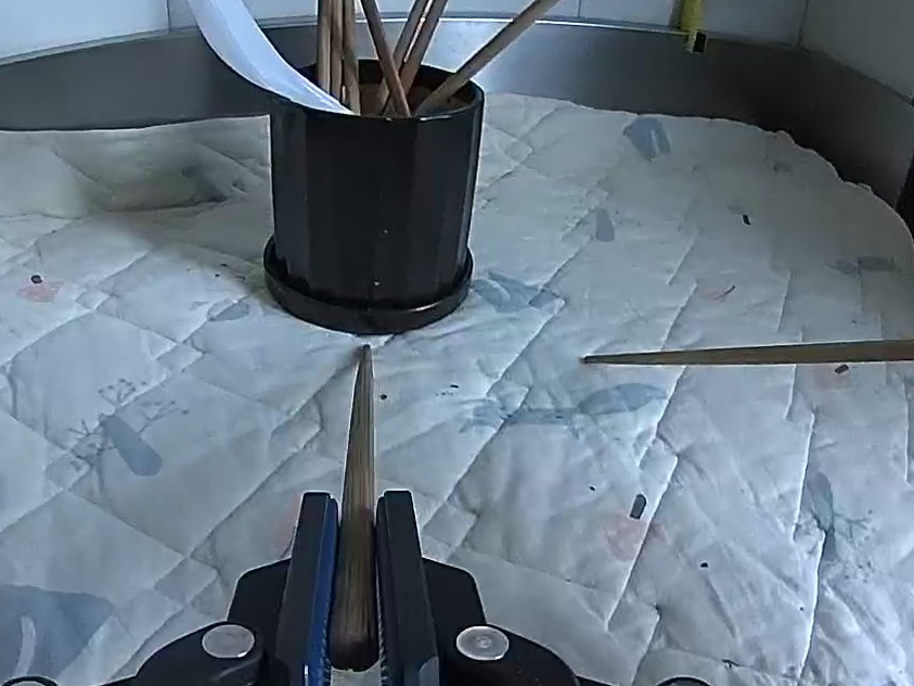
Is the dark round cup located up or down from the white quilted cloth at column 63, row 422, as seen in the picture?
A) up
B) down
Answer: A
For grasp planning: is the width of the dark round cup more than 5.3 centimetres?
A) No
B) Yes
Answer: B
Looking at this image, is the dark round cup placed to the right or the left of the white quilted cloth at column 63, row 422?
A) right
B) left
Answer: A
